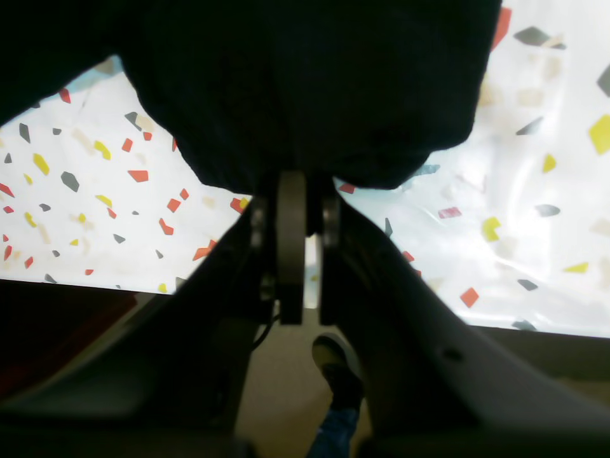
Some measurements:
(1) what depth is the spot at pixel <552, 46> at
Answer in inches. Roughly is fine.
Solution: Roughly 5 inches from the viewpoint.
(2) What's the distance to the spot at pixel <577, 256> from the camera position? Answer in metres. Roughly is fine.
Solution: The spot at pixel <577, 256> sits about 0.15 metres away.
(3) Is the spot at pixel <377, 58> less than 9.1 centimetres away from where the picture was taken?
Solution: Nope.
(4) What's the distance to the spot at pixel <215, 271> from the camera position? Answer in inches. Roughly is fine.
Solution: It's about 3 inches away.
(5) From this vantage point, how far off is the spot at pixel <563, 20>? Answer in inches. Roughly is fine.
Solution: The spot at pixel <563, 20> sits about 5 inches away.
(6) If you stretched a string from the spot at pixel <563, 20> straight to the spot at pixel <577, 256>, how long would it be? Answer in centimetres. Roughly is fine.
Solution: About 10 centimetres apart.
